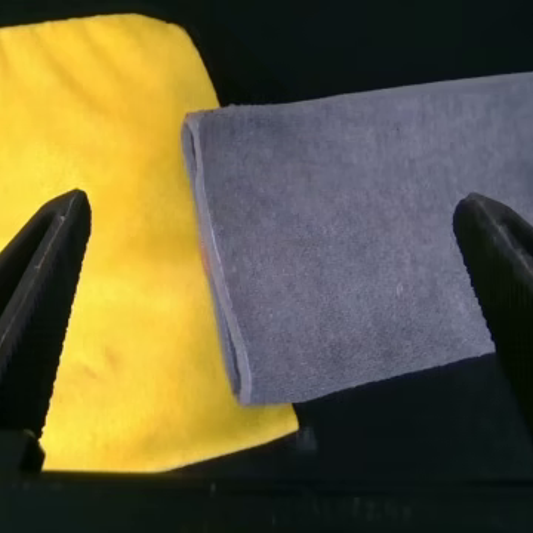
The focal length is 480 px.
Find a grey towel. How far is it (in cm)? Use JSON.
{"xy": [335, 176], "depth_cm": 30.2}
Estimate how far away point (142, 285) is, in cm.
26.8
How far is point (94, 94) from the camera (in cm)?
27.8
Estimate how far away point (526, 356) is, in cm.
10.0
